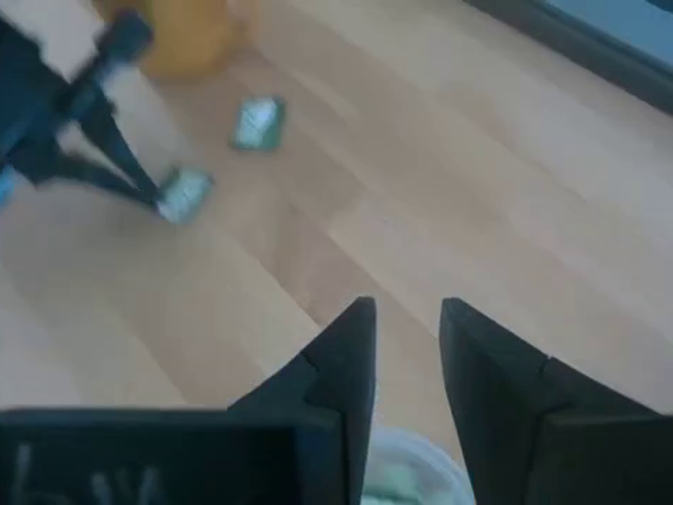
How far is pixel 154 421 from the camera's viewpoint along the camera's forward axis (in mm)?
35

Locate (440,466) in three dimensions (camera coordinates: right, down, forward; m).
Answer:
(0.048, 0.097, 0.204)

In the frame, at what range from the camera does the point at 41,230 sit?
363 millimetres

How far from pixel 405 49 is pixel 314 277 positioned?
217 millimetres

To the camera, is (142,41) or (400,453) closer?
(400,453)

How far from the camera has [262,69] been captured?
1.314 ft

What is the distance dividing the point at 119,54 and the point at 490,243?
270mm

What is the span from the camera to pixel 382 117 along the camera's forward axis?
1.178ft

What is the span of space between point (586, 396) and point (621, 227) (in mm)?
278

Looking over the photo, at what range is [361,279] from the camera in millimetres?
304

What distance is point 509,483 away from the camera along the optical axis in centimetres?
6.8

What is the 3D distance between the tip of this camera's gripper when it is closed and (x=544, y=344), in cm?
19.6

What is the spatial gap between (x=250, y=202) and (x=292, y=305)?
0.294 ft

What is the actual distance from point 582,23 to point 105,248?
41.1 centimetres

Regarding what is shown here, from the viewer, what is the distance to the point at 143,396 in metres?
0.294

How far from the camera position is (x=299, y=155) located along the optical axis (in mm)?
355

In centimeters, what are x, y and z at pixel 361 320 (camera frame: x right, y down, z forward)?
(0.5, 1.4, 9.2)

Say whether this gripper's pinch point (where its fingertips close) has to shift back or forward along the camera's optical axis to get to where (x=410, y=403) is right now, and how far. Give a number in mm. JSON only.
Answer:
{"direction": "forward", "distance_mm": 157}

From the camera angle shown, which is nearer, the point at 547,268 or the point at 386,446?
the point at 386,446

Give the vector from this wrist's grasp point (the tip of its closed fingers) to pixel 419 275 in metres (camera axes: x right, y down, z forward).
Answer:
(0.039, -0.003, 0.190)

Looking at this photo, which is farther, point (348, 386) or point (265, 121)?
point (265, 121)

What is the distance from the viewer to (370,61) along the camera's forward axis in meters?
0.386

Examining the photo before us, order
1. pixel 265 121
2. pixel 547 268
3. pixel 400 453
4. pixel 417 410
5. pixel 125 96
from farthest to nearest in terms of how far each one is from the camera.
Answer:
pixel 125 96
pixel 265 121
pixel 547 268
pixel 417 410
pixel 400 453

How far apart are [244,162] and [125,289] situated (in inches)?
5.05

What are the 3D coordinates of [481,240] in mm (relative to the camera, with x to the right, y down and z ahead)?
(98, -8, 302)

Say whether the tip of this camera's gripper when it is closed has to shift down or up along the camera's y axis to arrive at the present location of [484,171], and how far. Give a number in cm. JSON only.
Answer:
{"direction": "up", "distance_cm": 7.7}

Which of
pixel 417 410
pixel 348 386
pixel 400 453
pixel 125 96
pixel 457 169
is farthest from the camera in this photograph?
pixel 125 96
